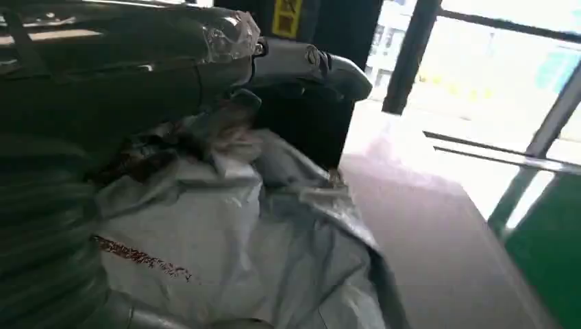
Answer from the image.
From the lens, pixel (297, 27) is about 19.2 centimeters away.
